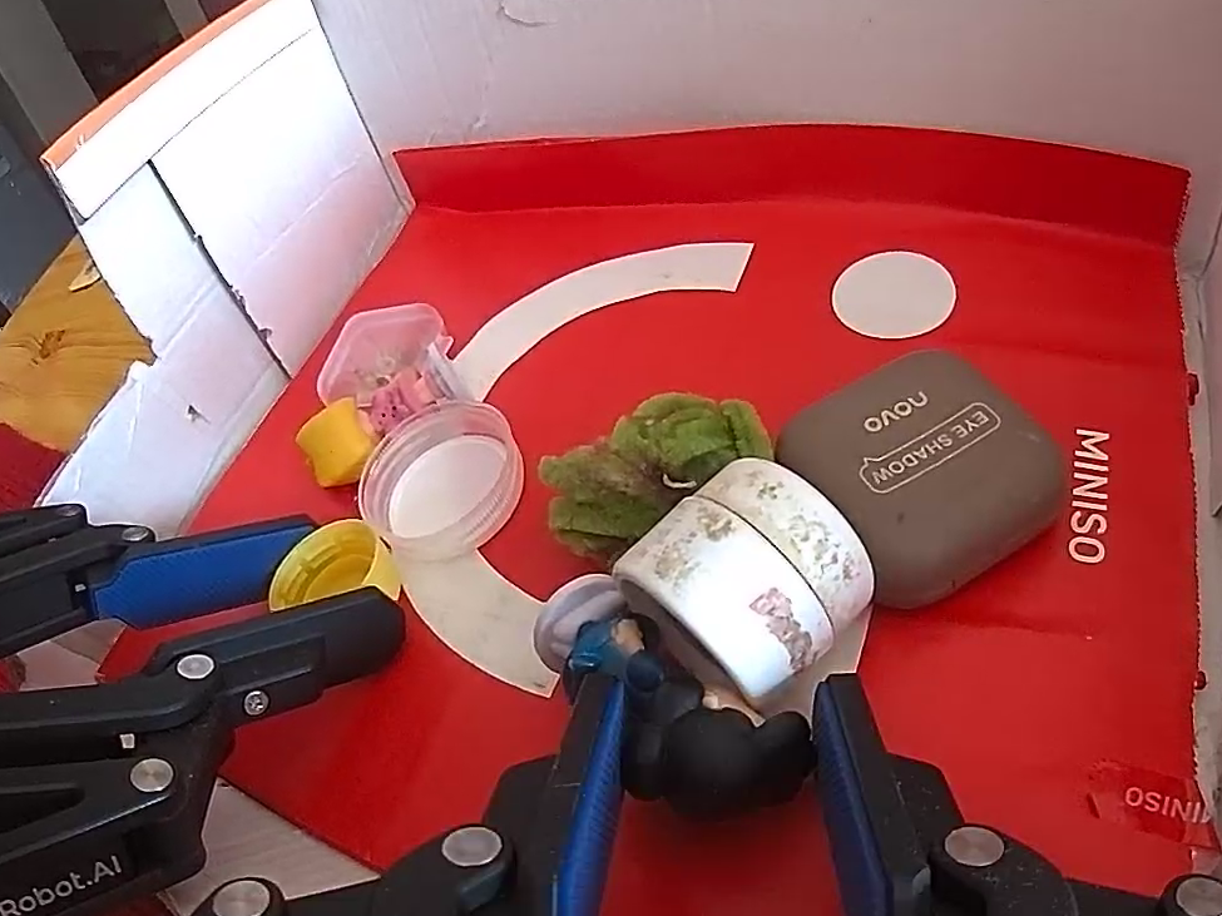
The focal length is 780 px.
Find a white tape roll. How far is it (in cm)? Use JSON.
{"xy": [703, 569], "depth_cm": 11.6}
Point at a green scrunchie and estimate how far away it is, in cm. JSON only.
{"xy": [612, 485], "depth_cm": 14.3}
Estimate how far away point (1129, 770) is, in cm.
11.3
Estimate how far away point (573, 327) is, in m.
0.210
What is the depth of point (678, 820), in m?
0.126
